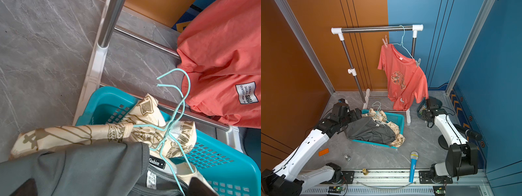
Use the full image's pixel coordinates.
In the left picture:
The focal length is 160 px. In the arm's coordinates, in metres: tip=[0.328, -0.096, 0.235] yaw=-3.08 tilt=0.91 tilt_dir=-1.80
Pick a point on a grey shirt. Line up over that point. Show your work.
Grey shirt: pixel (88, 190)
Spot straight below the gripper: (84, 176)
Offset right in the image ≈ 0.008 m
Offset up in the image ≈ -0.015 m
Image right, in the arm's axes = (cos(yaw), sin(yaw)) = (cos(-3.08), sin(-3.08)) = (-0.998, -0.062)
Image up, in the arm's axes = (-sin(yaw), cos(yaw)) = (0.062, -0.998)
Move = offset right · image right + offset up · image up = 0.008 · (-0.998, -0.062) + (-0.015) · (0.062, -0.998) = (-0.009, 0.014) m
Goal = tip + move = (0.328, -0.096) + (-0.009, 0.014) = (0.319, -0.082) m
Distance to move = √((-0.009)² + 0.014²) = 0.017 m
Lined up to begin with (within 0.02 m)? 0.017 < 0.02, so yes
